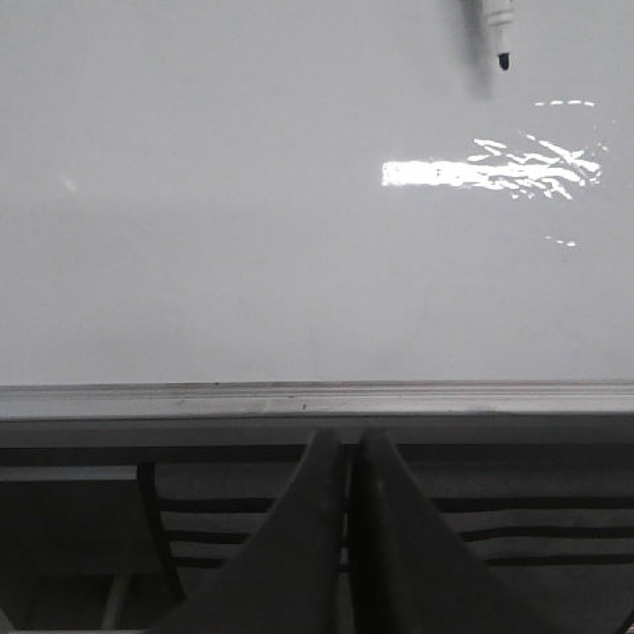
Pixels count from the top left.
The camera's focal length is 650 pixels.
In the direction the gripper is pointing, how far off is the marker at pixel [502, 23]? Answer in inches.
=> Still 9.4 inches.
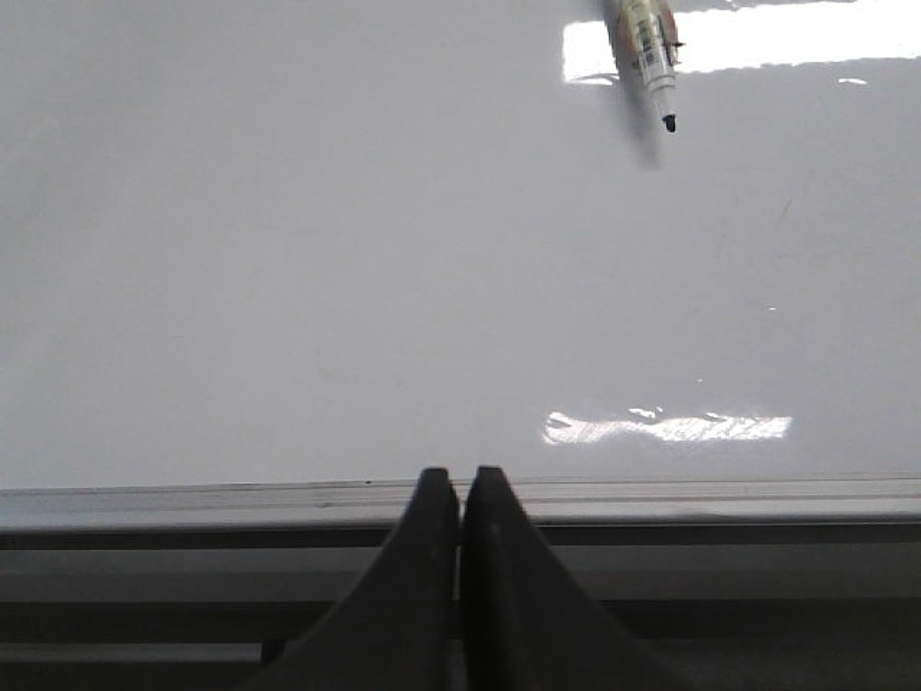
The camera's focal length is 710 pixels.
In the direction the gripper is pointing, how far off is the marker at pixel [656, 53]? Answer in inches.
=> Still 10.7 inches.
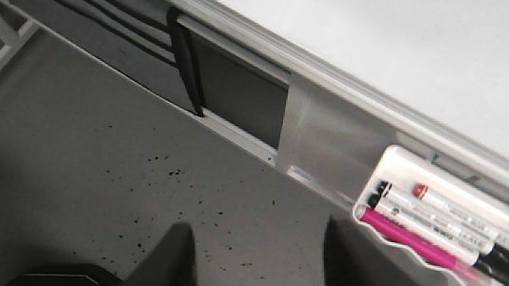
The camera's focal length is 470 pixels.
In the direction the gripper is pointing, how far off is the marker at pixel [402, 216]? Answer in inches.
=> Still 10.8 inches.
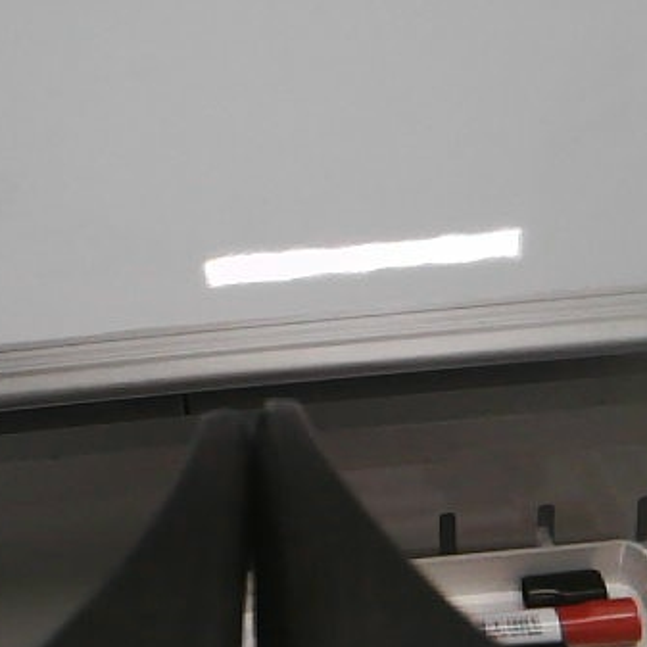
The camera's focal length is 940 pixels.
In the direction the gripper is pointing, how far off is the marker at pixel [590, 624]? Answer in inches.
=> Still 7.3 inches.
